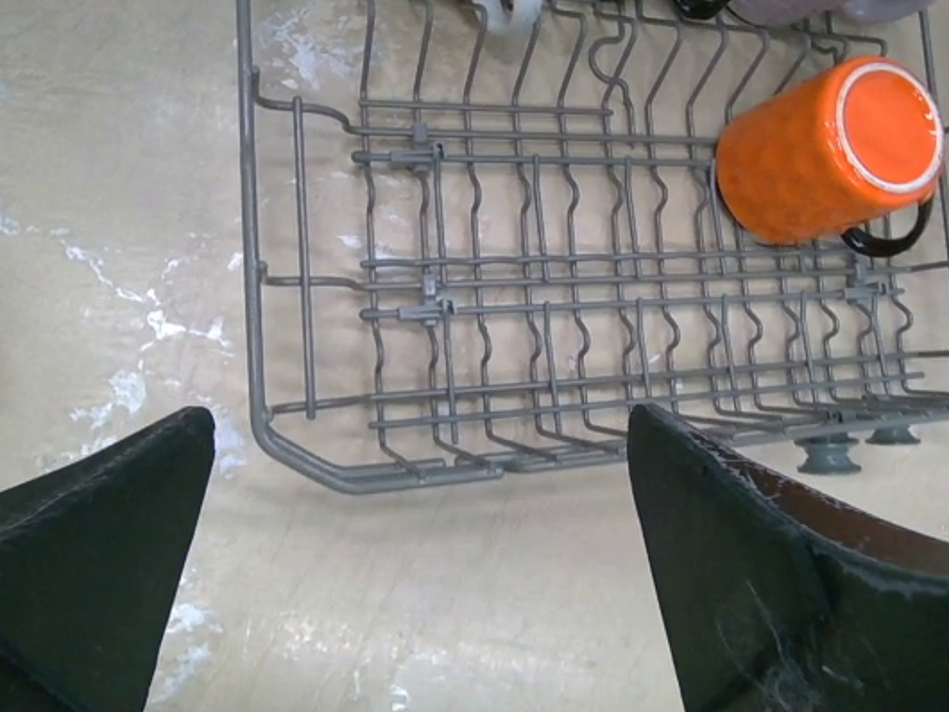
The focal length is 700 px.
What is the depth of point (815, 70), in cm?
46.3
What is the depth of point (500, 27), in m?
0.371
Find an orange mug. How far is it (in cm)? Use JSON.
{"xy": [840, 149], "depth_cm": 34.3}
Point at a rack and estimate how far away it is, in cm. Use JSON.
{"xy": [539, 271], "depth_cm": 39.9}
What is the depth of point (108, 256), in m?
0.340
